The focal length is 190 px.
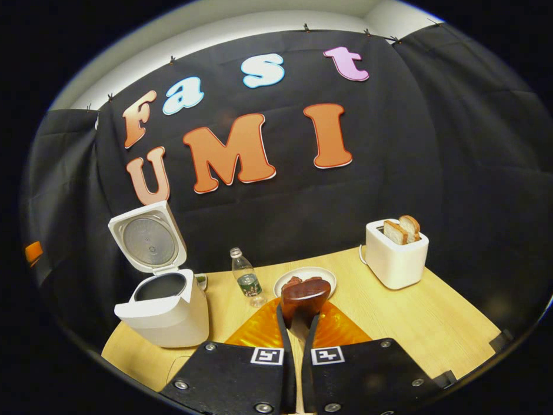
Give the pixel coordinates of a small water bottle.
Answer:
[246,282]

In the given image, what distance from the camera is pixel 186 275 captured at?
1.608 ft

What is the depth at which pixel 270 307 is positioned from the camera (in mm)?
118

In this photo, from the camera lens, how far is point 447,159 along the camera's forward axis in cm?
57.0

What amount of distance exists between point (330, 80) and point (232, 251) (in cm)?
84.6

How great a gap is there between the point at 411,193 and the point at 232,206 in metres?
0.823

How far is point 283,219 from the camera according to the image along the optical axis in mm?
787

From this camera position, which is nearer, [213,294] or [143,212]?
[143,212]

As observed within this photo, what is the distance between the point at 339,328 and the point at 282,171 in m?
0.698

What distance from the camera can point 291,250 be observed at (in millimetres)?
821

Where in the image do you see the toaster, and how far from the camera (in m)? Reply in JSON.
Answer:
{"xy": [395, 261], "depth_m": 0.373}

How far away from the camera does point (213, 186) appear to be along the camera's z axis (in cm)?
75.7

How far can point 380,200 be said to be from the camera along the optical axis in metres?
0.741

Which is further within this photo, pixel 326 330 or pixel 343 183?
pixel 343 183

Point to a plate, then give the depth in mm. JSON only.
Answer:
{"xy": [323, 273], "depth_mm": 571}

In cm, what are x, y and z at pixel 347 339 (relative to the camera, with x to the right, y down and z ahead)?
(3.6, 8.1, 7.2)

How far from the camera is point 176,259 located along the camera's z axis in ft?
1.711

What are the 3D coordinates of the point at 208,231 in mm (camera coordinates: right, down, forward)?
(-313, 122, 813)

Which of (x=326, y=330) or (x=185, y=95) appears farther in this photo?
(x=185, y=95)

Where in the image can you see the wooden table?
(435, 326)

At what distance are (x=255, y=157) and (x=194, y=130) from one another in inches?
12.40

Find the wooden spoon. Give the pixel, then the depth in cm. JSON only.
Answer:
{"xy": [302, 298], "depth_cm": 10.0}
